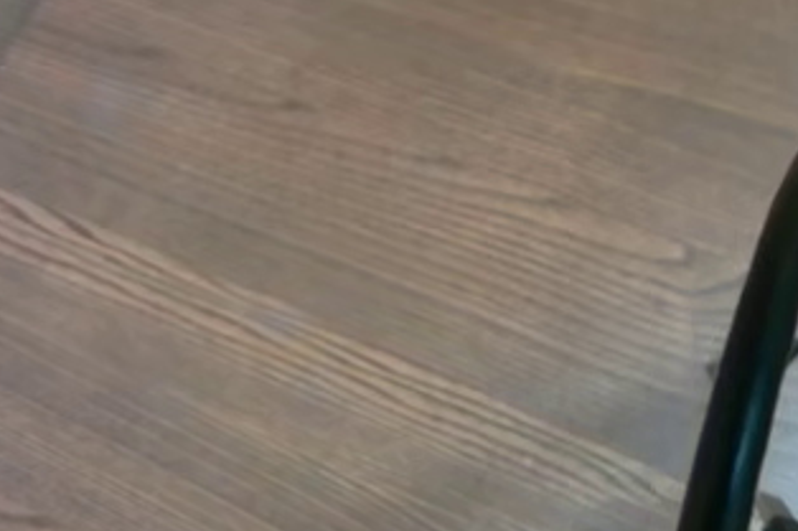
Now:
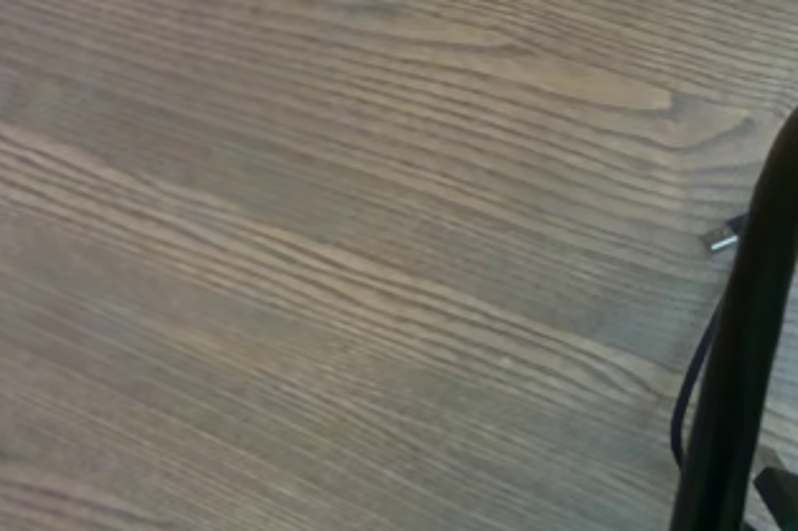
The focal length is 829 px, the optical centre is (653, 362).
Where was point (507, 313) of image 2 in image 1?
[532, 419]
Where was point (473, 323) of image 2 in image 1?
[502, 426]
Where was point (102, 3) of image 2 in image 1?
[205, 137]
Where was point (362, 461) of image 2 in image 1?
out of view
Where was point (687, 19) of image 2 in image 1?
[701, 191]
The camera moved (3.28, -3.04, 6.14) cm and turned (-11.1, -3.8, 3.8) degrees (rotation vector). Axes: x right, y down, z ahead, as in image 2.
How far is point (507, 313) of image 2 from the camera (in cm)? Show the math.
Match in image 1: (532, 419)
Lens distortion: small
Without the rotation = (532, 419) rotated by (11.1, 3.8, -3.8) degrees = (586, 264)
Disparity in x = 586 - 507 = 79 px
Pixels from centre = 586 - 653 = -67 px
Depth = (focal length * move right - pixels from centre * move ahead) / disparity = (829 * 3.28 - (-67) * 6.14) / 79 = (2719.12 - (-411.38)) / 79 = 3130.5 / 79 = 39.6 cm
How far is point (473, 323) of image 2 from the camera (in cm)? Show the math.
Match in image 1: (502, 426)
Lens distortion: small
Without the rotation = (502, 426) rotated by (11.1, 3.8, -3.8) degrees = (557, 273)
Disparity in x = 557 - 473 = 84 px
Pixels from centre = 557 - 653 = -96 px
Depth = (focal length * move right - pixels from centre * move ahead) / disparity = (829 * 3.28 - (-96) * 6.14) / 84 = (2719.12 - (-589.44)) / 84 = 3308.56 / 84 = 39.4 cm
